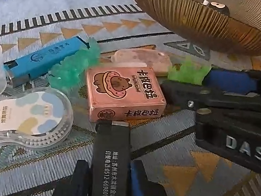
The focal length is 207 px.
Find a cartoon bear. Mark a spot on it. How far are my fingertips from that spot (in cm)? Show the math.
Where the fingertips would meet: at (107, 167), depth: about 13.1 cm
Cartoon bear: at (121, 93), depth: about 14.5 cm
Ahead = object depth - fingertip depth = 14.5 - 13.1 = 1.4 cm
Right of the fingertips: about 1.0 cm
Down from the fingertips: about -4.8 cm
Distance = sqrt(ahead^2 + right^2 + down^2) = sqrt(1.4^2 + 1.0^2 + (-4.8)^2) = 5.1 cm
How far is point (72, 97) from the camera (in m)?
0.16
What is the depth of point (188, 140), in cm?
15.0
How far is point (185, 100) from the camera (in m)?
0.13
